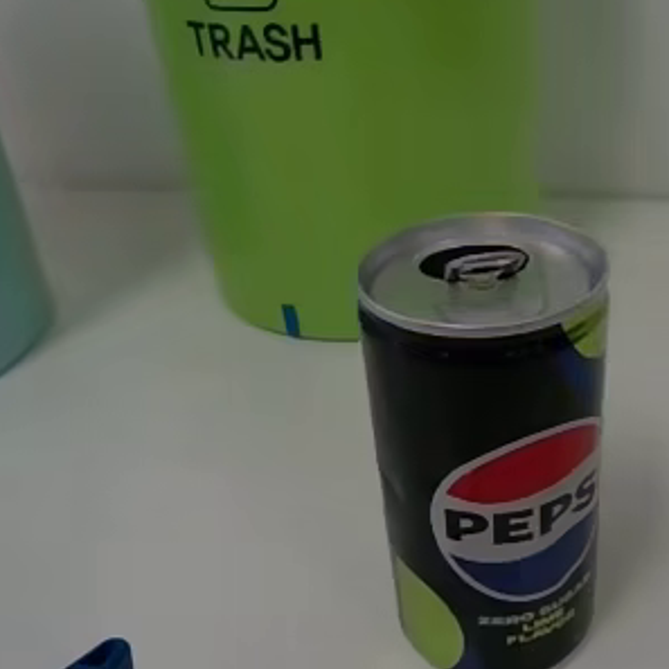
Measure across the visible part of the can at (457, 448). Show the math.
Physical size ≈ 4.8 cm
Edges: (377, 448), (600, 448)
Size in pixels = 600 - 377 = 223 px
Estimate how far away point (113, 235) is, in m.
0.465
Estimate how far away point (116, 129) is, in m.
0.502
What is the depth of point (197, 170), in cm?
34.6
